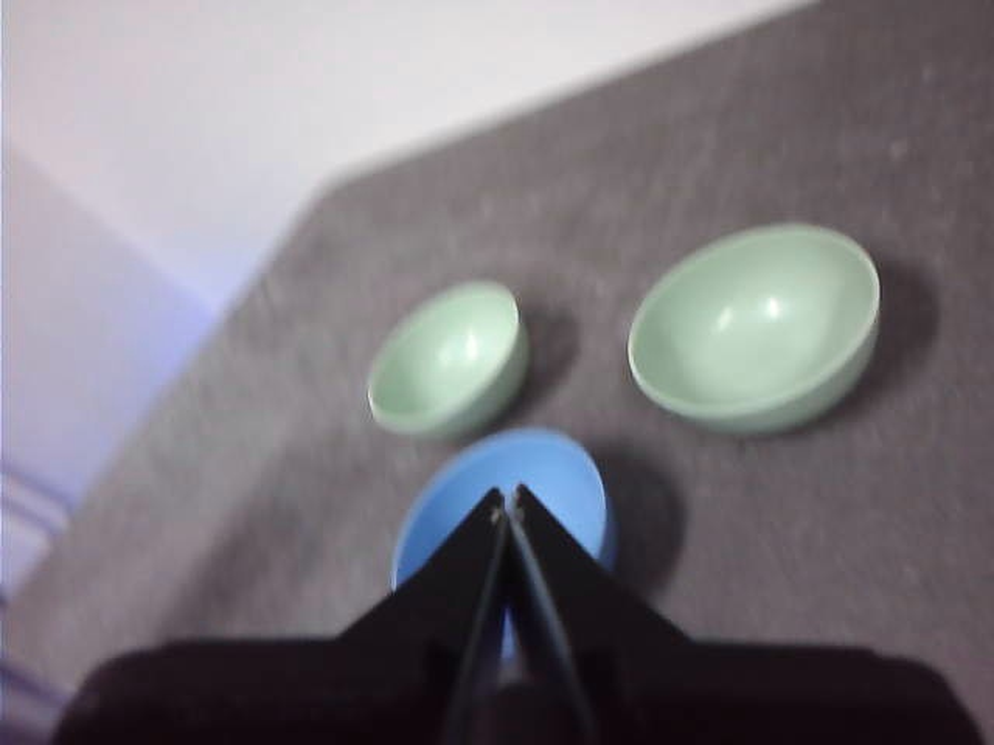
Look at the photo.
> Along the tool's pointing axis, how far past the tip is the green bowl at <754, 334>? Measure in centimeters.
30.8 centimeters.
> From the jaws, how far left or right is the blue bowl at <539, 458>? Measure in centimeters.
Right: 1.9 centimeters.
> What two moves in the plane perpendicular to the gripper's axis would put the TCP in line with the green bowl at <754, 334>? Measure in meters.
Right: 0.156 meters / down: 0.068 meters.
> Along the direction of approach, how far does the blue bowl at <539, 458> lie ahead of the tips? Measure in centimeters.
26.1 centimeters.
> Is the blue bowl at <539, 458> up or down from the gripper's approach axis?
Down.
